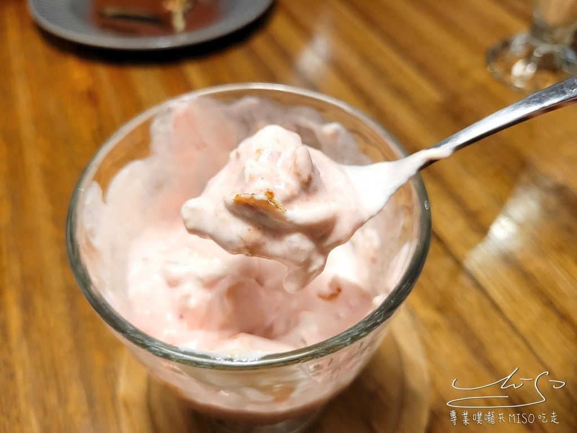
Operator: What depth would a depth sensor at the camera report for the pink dessert near (x=225, y=281)?
Robot: 19cm
Operator: What's the depth of the glass rim near (x=265, y=359) in this frame?
Robot: 15cm
Operator: Say the depth of pixel (x=467, y=306).
Robot: 21cm
Operator: So how far away from us is pixel (x=465, y=339) in this picture?
Robot: 20cm
